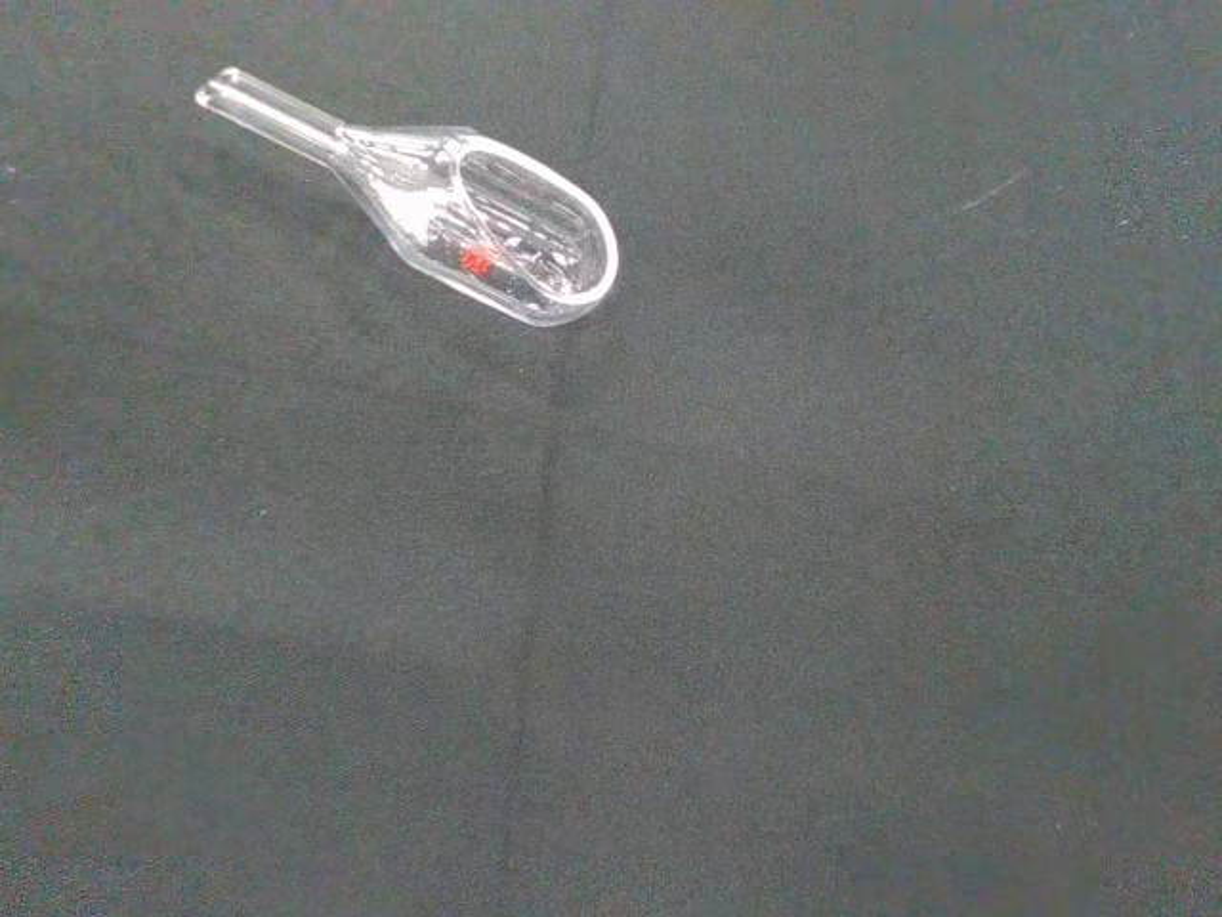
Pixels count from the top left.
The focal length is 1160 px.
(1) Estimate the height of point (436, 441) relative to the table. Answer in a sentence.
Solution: It's 0.000 m up.
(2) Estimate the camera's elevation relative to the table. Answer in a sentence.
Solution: The camera is at 0.245 m.
